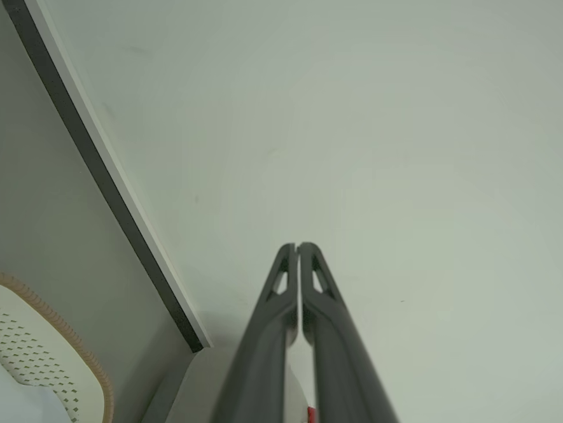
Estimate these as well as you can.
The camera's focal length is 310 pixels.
Operator: I'm checking: the spot at x=150, y=274 further than 30 centimetres from the camera? Write 1 for yes and 0 for no.
Robot: 1
Operator: Is the spot at x=147, y=243 at less than 100 centimetres from the camera? Write 1 for yes and 0 for no.
Robot: 1
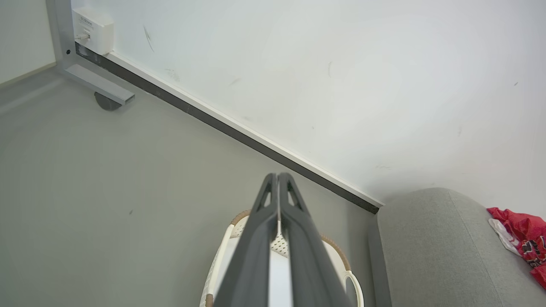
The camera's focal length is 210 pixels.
Operator: I'm checking: the spot at x=163, y=36 further than 140 centimetres from the camera? Write 1 for yes and 0 for no.
Robot: 0
Operator: Is the spot at x=207, y=235 at less than 40 centimetres from the camera? Write 1 for yes and 0 for no.
Robot: 0
